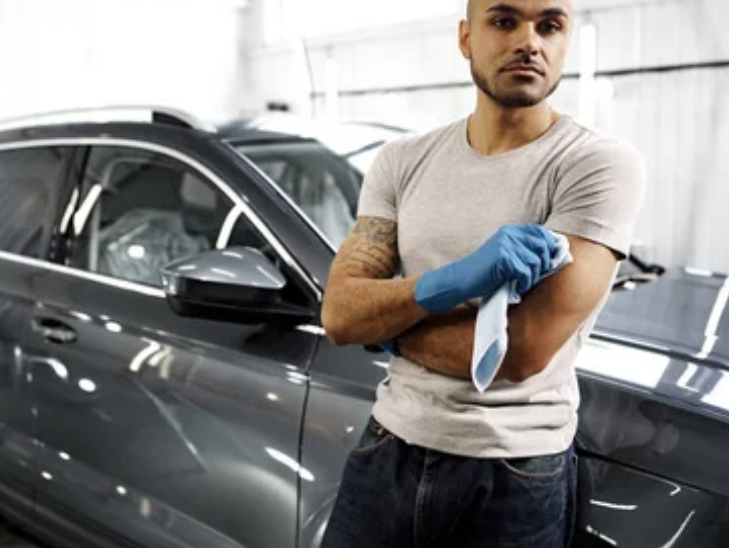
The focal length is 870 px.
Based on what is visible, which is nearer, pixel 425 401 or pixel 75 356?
pixel 425 401

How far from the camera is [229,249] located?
184cm

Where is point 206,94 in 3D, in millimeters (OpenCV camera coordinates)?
(-1341, -1531, 7378)

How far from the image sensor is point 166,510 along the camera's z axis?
2076 mm

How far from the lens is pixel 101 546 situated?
2.27m

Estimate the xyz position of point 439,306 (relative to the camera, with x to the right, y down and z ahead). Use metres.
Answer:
(0.11, 0.05, 1.25)

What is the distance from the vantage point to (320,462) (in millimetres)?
1741

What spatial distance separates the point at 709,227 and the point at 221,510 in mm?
4013

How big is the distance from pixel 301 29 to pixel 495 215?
6417mm

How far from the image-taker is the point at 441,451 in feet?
4.29

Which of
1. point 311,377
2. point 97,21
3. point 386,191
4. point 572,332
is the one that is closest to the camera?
point 572,332

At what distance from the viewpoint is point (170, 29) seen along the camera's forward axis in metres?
6.89

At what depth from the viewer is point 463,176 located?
54.4 inches

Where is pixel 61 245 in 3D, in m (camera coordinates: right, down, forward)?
(-0.87, -0.08, 2.50)

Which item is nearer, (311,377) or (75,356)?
(311,377)

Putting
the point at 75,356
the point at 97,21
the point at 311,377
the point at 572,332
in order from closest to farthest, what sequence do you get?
the point at 572,332 < the point at 311,377 < the point at 75,356 < the point at 97,21

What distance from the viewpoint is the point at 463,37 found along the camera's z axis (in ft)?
4.75

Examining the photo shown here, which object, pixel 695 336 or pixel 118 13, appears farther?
pixel 118 13

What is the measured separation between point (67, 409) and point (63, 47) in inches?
175

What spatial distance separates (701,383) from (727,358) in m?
0.16

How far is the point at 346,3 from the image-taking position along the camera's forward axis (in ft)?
23.6

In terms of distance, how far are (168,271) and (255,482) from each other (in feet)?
1.58

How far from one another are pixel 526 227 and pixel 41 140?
6.59 feet
